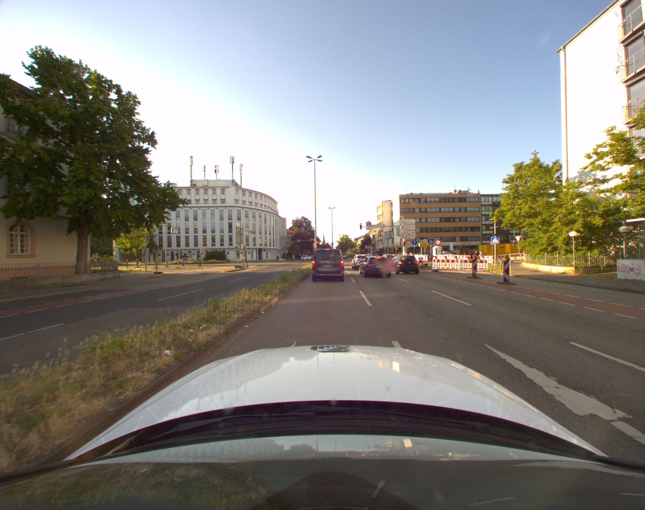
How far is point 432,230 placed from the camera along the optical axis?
69.6 metres

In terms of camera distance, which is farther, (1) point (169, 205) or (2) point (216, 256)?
(2) point (216, 256)

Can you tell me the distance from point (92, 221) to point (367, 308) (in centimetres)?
2064

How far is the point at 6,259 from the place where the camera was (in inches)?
611

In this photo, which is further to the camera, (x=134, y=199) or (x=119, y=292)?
(x=134, y=199)

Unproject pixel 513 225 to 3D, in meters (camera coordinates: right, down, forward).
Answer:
(21.38, -3.17, 27.72)

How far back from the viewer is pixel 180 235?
221ft

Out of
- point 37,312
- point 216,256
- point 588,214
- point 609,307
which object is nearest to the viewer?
point 609,307

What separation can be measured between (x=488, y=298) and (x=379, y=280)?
667cm

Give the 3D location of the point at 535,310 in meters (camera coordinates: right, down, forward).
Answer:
(5.47, 1.48, 6.32)

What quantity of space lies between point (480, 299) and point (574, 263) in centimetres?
1501

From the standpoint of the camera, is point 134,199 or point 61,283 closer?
point 61,283

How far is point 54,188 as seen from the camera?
14181 mm

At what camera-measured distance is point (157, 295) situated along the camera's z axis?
1025cm

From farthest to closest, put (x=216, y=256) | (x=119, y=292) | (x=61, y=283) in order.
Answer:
1. (x=216, y=256)
2. (x=61, y=283)
3. (x=119, y=292)

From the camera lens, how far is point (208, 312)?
5266mm

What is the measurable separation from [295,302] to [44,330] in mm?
5755

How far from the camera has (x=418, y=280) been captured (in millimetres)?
14167

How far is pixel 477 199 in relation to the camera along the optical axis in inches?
2747

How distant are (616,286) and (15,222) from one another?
3388 centimetres

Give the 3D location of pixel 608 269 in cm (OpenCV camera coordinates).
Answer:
(1773, 100, 1520)

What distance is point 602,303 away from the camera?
288 inches

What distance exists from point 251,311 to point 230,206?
68.4 meters
